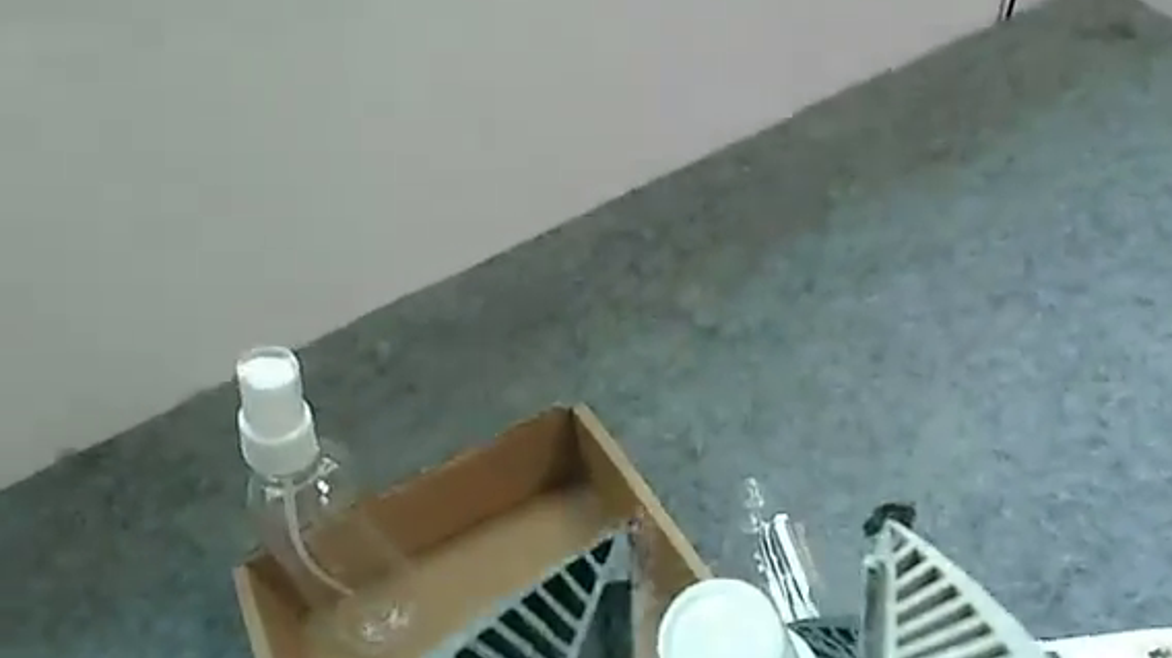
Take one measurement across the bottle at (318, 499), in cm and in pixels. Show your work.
Actual size ≈ 3.6 cm
Edges: (259, 532), (351, 482)
Size in the image = sqrt((351 - 259)^2 + (532 - 482)^2) = 105 px
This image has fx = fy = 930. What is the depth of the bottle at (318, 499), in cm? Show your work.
Distance from the camera = focal length * actual size / size in the image = 930 * 3.6 / 105 = 31.9 cm
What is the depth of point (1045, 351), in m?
0.450
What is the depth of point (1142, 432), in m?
0.411
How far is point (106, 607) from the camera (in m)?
0.407
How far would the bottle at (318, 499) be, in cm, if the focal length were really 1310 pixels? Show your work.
Distance from the camera = focal length * actual size / size in the image = 1310 * 3.6 / 105 = 44.9 cm
